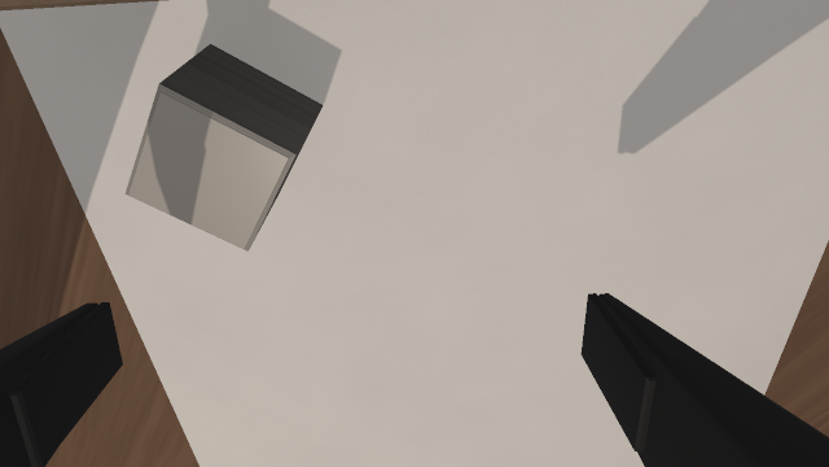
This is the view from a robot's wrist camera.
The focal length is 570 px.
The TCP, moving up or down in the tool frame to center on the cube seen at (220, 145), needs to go 0.036 metres up.
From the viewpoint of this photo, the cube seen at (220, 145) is 0.130 metres away.
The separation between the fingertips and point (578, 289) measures 0.092 metres.
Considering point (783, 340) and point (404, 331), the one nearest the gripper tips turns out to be point (404, 331).
